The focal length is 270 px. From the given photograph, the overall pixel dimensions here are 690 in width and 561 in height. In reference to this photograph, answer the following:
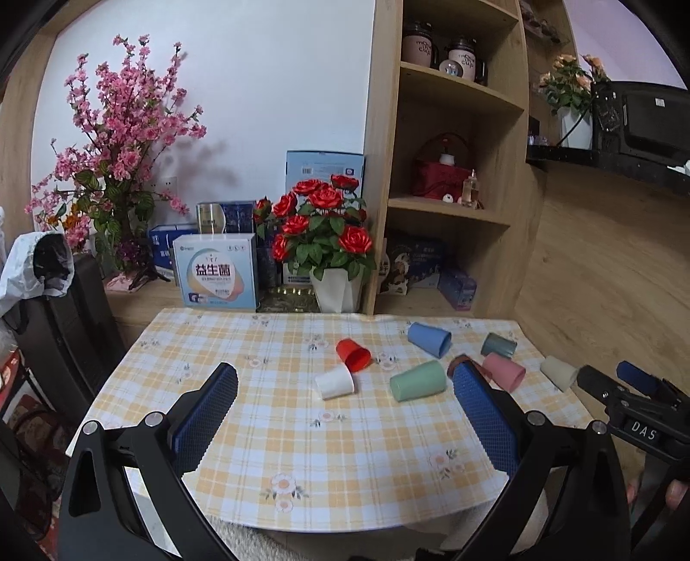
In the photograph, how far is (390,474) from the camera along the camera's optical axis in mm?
340

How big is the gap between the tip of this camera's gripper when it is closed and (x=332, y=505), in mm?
321

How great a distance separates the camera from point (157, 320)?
2.108 ft

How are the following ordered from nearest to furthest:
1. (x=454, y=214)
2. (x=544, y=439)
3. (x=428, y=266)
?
(x=544, y=439)
(x=454, y=214)
(x=428, y=266)

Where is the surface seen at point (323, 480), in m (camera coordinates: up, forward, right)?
(-0.294, 0.325, -0.030)

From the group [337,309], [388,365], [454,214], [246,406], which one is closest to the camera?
[246,406]

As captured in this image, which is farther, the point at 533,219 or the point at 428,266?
the point at 428,266

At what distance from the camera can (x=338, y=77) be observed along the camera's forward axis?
2.426ft

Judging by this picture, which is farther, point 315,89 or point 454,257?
point 454,257

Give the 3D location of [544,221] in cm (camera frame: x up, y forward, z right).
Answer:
(20.3, 62.9, 62.2)

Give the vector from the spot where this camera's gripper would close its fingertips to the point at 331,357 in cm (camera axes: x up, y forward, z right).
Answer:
(-12.8, 47.1, -2.6)

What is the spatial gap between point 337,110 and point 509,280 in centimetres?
82.9

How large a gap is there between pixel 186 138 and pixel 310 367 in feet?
3.13

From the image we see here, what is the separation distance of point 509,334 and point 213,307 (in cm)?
96.1

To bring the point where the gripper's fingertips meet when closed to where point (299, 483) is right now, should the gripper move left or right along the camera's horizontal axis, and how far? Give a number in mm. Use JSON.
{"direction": "left", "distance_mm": 66}

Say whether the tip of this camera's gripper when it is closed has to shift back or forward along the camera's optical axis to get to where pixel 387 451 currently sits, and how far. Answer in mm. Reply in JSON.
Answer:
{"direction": "forward", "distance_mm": 252}

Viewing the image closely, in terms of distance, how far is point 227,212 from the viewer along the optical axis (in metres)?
0.77

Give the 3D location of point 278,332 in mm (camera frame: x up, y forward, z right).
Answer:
(-118, 669, -168)

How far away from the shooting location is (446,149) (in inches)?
31.11

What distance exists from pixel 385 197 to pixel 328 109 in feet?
1.59

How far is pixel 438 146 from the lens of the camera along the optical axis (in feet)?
2.62

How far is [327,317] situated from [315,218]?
0.959ft

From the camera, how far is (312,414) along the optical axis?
44.6 cm

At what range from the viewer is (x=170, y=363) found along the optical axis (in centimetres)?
50.5

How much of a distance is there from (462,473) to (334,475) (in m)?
0.21

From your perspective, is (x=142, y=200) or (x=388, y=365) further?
(x=142, y=200)

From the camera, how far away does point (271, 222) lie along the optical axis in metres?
0.75
